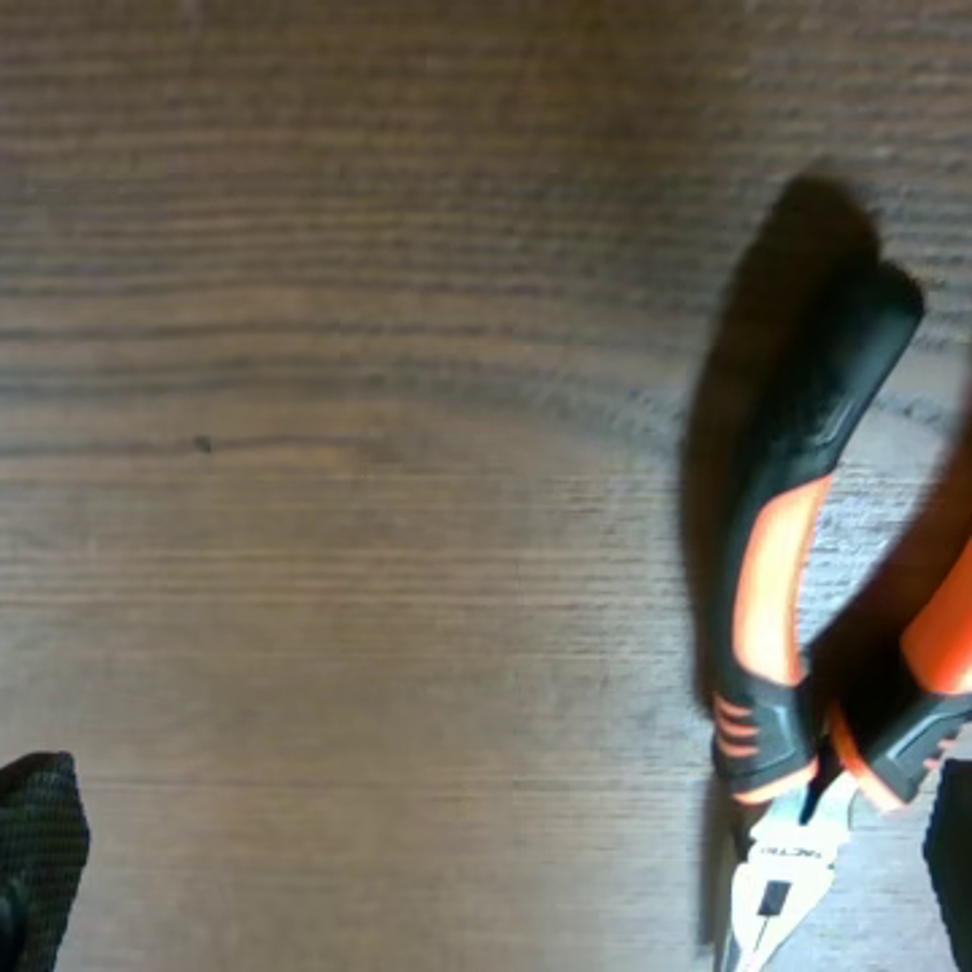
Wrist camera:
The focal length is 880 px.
How far would the fingers have to move in a straight line to touch the pliers?
A. 0.078 m
B. 0.155 m
C. 0.309 m
D. 0.616 m
A
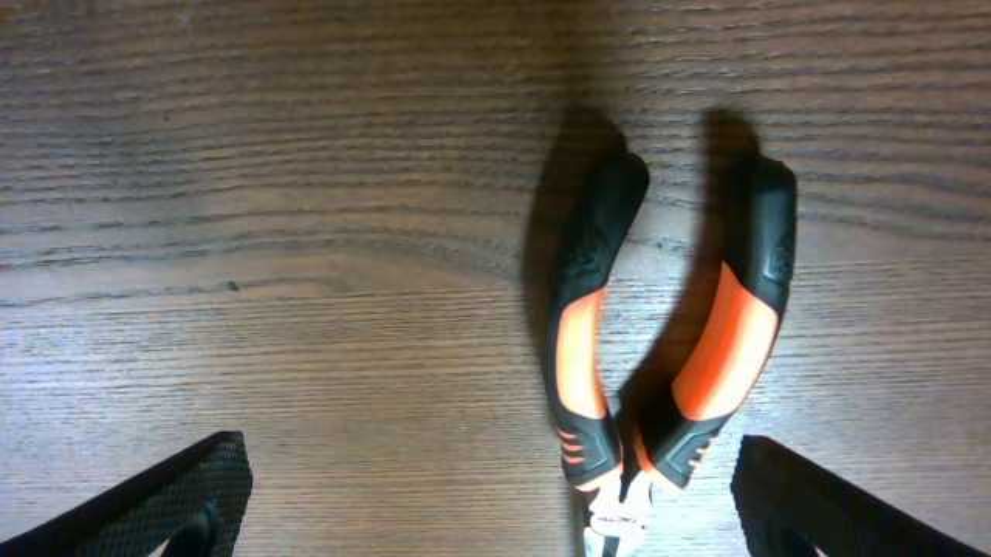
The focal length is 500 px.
How far would the fingers have to move in a straight line to touch the pliers?
A. 0.058 m
B. 0.094 m
A
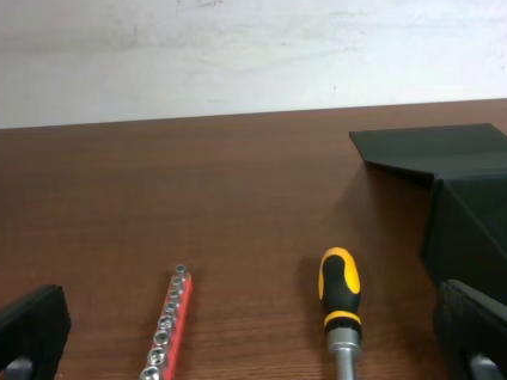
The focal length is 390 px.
How far would the fingers have to move in a straight line to touch the screwdriver?
A. 0.128 m
B. 0.209 m
B
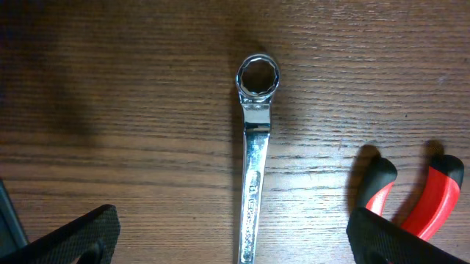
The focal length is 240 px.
How far would the fingers have to move in a straight line to touch the red pliers?
A. 0.078 m
B. 0.115 m
B
